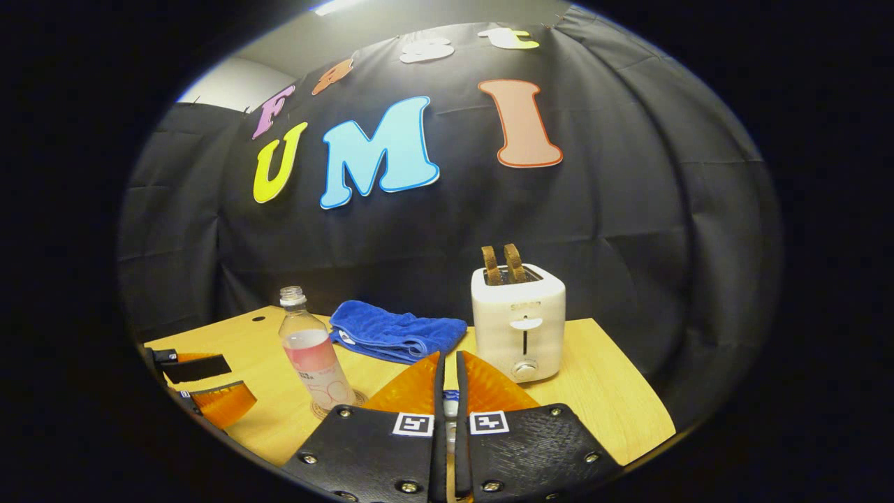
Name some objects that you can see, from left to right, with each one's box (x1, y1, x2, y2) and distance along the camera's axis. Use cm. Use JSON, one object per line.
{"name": "clear plastic bottle", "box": [279, 286, 355, 411], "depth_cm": 16.6}
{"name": "blue letter M", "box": [320, 96, 439, 209], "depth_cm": 45.9}
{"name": "blue towel", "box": [330, 300, 467, 365], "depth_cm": 45.7}
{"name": "white toaster", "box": [471, 264, 566, 382], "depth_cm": 23.0}

